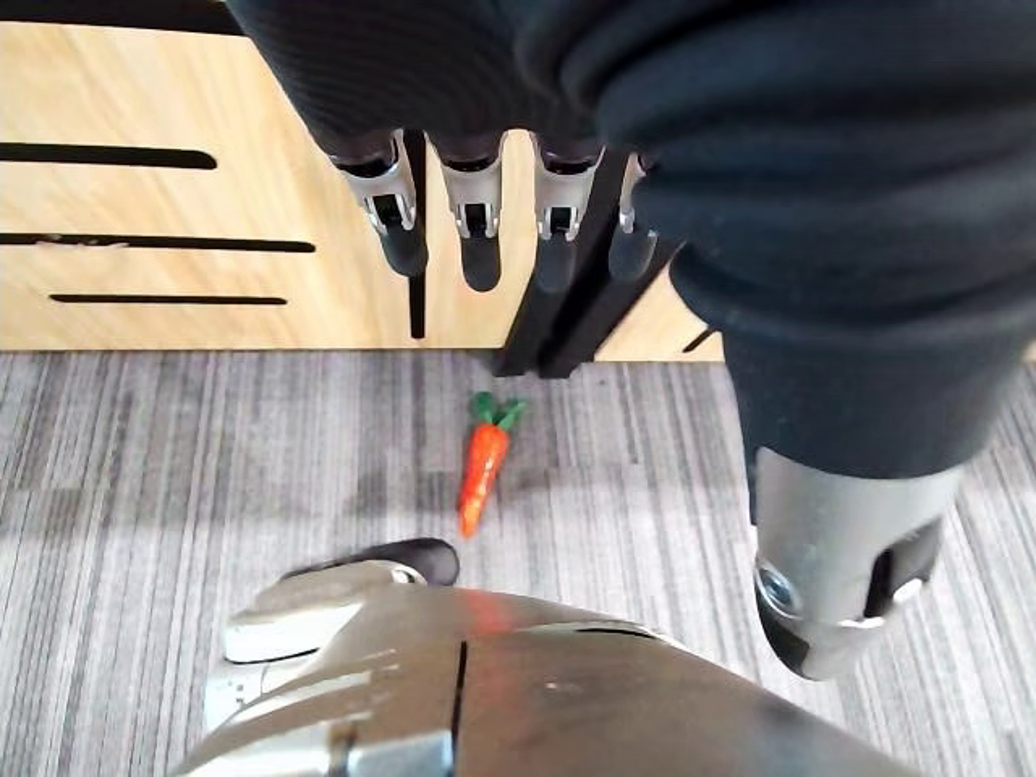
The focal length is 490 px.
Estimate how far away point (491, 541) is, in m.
0.659
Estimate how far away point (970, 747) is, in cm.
71.7
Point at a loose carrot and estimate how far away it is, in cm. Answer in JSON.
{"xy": [483, 463], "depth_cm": 68.0}
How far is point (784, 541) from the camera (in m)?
0.096
